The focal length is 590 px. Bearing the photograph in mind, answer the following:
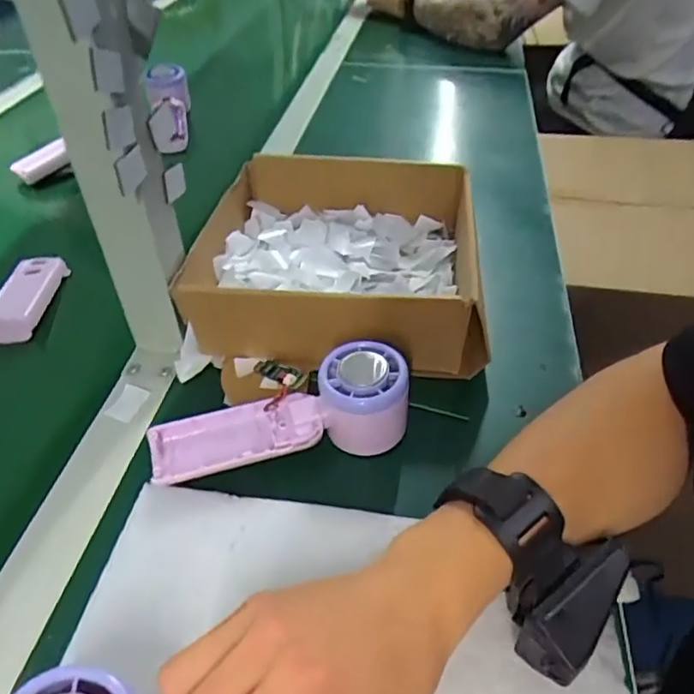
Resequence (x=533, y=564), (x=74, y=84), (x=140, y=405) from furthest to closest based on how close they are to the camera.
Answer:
1. (x=140, y=405)
2. (x=74, y=84)
3. (x=533, y=564)

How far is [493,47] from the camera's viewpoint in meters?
0.95

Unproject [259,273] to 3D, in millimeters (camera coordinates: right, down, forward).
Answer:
(-71, -59, 476)

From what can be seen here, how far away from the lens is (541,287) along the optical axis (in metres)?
0.51

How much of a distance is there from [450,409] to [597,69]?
95.2cm

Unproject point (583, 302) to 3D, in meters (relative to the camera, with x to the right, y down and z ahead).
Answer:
(0.256, -0.049, 0.637)

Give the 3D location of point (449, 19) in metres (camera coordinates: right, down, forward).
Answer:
(0.176, -0.562, 1.009)

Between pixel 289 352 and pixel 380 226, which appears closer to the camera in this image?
pixel 289 352

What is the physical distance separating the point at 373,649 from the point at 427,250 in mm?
370

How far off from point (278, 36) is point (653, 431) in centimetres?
257.7

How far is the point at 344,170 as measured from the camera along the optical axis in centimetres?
55.1

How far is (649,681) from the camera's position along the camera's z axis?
1.439 feet

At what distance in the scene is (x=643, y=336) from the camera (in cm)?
64.4

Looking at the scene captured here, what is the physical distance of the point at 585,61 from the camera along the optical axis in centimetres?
109.3

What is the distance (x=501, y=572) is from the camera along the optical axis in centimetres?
26.7

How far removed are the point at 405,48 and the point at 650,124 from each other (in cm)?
46.6

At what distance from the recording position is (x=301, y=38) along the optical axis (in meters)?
2.38

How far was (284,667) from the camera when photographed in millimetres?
207

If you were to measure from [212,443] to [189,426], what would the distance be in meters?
0.02

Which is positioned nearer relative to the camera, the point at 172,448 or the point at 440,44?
the point at 172,448

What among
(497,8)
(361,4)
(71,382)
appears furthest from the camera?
(361,4)

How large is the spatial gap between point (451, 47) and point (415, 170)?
1.957 feet

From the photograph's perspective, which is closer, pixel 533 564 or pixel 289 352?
pixel 533 564
